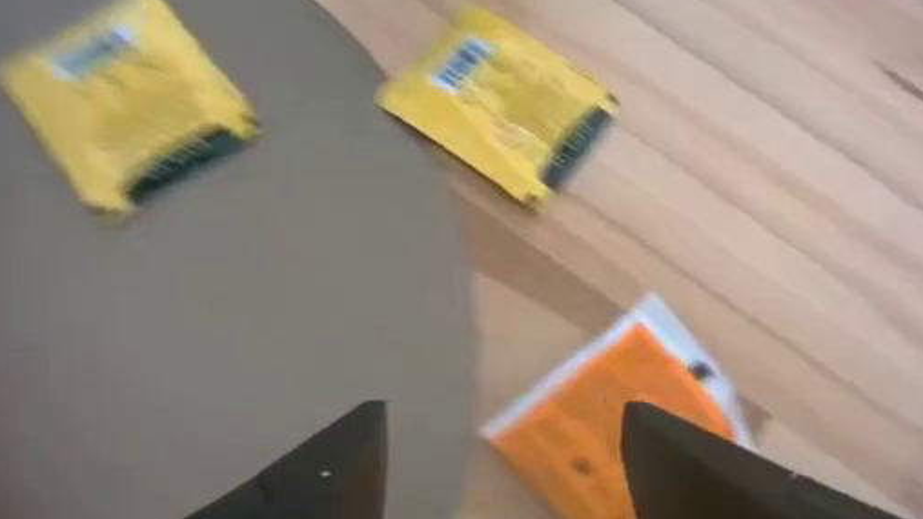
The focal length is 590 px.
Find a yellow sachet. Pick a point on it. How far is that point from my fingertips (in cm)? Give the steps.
Where the fingertips would meet: at (512, 426), depth ≈ 10.9 cm
Yellow sachet: at (130, 104), depth ≈ 21.1 cm
Forward = object depth - fingertip depth = 21.1 - 10.9 = 10.2 cm
Right of the fingertips ≈ -12.8 cm
Down from the fingertips ≈ -9.8 cm
Total distance = √(forward² + right² + down²) = √(10.2² + (-12.8)² + (-9.8)²) = 19.1 cm
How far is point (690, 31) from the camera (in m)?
0.250
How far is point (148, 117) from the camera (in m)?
0.210
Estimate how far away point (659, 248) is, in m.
0.220
